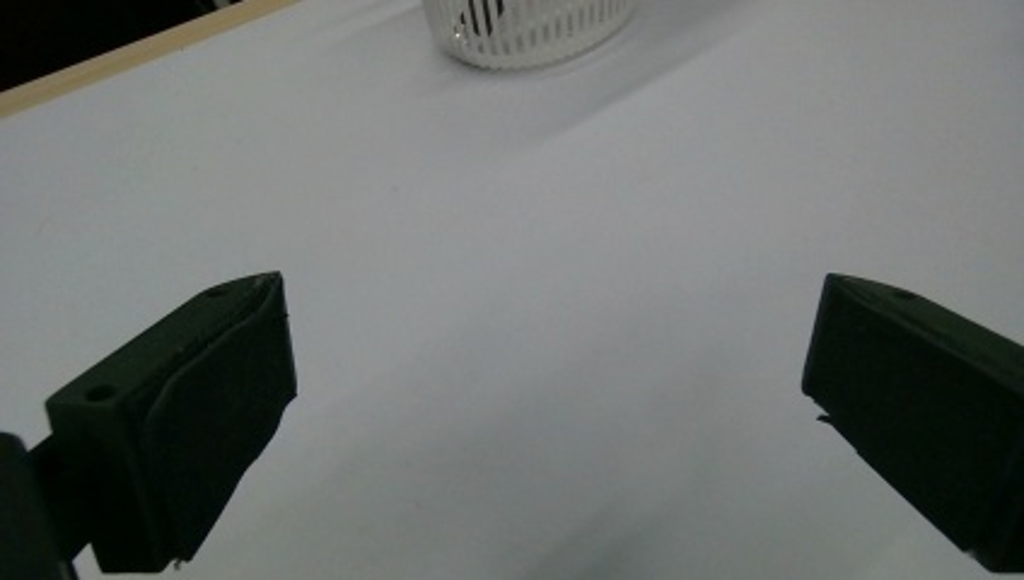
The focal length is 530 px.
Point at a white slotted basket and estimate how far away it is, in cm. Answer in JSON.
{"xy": [496, 32], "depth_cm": 26.8}
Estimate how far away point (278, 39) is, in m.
0.344
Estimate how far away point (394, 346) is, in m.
0.189
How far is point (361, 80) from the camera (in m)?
0.301
